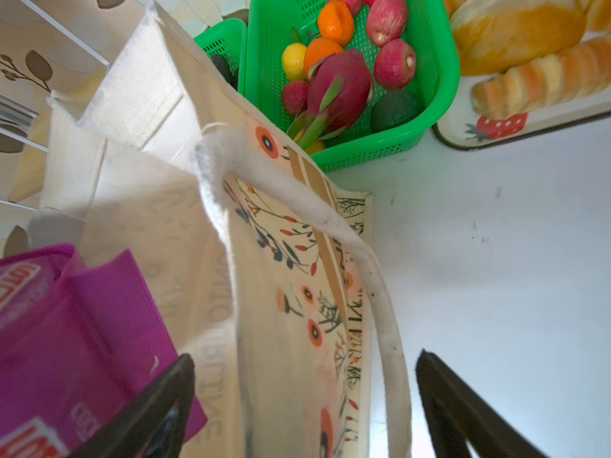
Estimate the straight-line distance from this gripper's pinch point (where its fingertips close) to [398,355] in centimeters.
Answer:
7.2

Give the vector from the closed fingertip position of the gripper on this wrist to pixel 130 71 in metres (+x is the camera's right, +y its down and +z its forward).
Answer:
(-0.086, -0.121, 0.031)

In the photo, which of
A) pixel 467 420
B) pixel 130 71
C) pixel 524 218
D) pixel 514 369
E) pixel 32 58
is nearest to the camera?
pixel 467 420

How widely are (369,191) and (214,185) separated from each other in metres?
0.308

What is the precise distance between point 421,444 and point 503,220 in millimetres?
243

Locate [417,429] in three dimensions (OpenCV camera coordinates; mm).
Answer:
(120, 200, 277)

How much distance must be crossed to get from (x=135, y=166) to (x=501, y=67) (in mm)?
404

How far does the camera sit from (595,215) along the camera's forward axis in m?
0.253

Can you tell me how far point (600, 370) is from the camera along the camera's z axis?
22.9 centimetres

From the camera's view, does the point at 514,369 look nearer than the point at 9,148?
Yes

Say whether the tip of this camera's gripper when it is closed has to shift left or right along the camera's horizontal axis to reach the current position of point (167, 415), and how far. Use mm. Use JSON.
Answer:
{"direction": "left", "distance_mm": 42}

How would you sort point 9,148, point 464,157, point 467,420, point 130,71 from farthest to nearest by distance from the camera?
point 9,148, point 464,157, point 130,71, point 467,420

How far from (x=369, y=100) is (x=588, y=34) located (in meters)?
0.242

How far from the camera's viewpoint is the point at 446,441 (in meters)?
0.080

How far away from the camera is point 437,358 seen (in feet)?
0.287

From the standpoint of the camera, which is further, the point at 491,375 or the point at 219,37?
the point at 219,37

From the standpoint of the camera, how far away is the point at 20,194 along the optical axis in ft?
1.694

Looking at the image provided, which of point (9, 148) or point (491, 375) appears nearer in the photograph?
point (491, 375)

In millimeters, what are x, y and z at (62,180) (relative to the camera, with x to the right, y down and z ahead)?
(-179, -34, 189)

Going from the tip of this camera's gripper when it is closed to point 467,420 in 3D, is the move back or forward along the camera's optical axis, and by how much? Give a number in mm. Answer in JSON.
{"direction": "back", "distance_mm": 28}

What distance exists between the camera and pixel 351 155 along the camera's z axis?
0.979 ft

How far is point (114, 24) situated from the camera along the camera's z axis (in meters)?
0.500

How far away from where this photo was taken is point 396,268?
325mm

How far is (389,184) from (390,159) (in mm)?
35

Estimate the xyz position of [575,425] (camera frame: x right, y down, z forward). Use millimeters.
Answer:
(240, 164, 229)

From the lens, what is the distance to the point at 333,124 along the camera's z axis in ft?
1.090

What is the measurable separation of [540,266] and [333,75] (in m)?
0.302
